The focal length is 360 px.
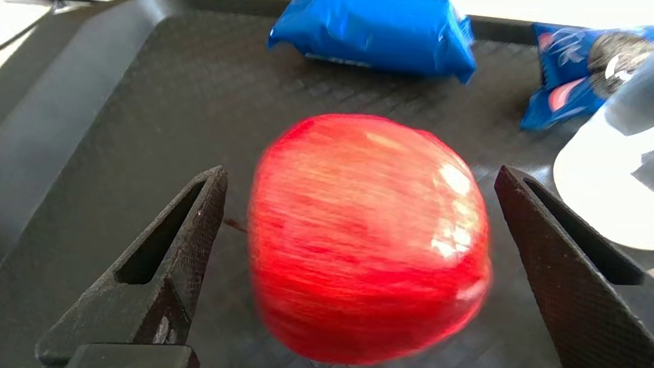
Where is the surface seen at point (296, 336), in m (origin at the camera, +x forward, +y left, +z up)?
(0.105, 0.009, -0.045)

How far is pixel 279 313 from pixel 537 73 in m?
0.230

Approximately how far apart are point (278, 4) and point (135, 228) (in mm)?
193

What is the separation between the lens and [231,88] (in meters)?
0.238

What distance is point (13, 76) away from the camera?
19.7 cm

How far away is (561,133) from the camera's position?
0.698 ft

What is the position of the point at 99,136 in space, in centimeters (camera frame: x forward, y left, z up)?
(21.3, 13.5, 2.8)

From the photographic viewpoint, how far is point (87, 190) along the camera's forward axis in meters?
0.194

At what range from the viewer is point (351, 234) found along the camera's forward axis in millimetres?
98

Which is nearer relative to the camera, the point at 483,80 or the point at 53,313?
the point at 53,313

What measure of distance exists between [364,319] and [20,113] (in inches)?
8.06

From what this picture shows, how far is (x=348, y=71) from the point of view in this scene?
9.54 inches

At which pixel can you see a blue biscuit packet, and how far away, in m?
(581,70), 0.183 m

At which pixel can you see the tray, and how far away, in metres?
[87,126], 0.215 metres

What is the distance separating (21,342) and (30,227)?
0.057 m

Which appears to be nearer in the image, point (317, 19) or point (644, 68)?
point (644, 68)

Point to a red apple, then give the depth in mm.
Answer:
[365,236], 97 mm

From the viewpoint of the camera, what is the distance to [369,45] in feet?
0.695

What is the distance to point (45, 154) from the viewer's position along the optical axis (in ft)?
0.633

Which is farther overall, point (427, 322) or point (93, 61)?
point (93, 61)
